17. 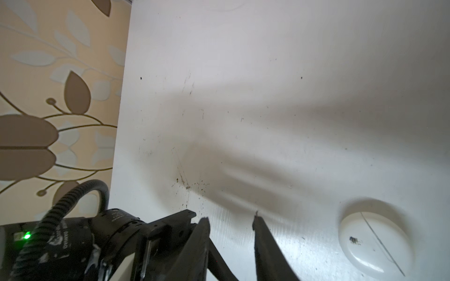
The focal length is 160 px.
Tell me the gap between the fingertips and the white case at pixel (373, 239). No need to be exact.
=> 5in
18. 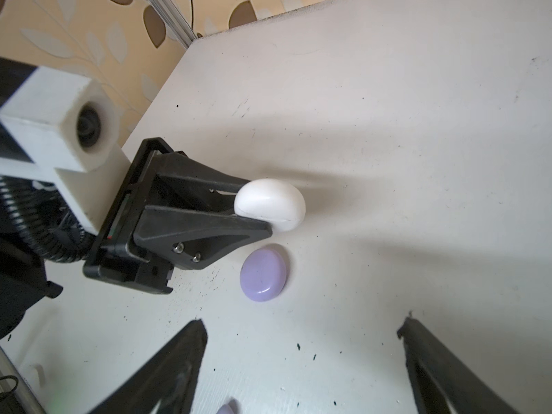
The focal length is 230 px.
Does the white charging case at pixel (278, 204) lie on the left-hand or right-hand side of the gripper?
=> left
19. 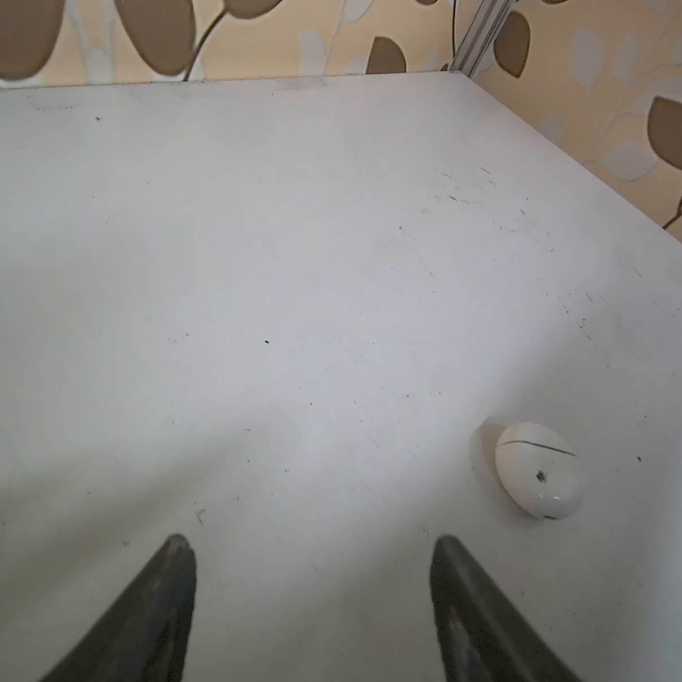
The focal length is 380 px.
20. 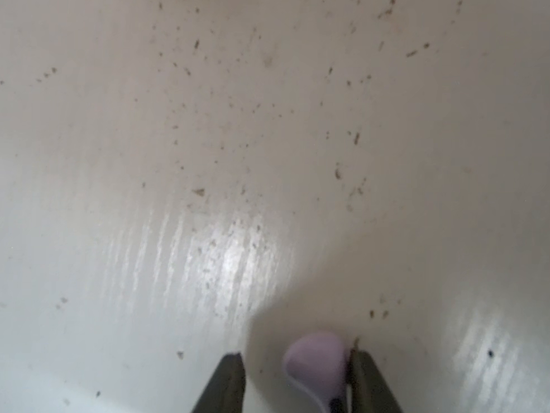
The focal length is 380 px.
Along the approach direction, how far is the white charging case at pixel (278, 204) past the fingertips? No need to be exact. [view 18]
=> 3in
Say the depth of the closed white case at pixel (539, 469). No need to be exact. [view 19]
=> 8in
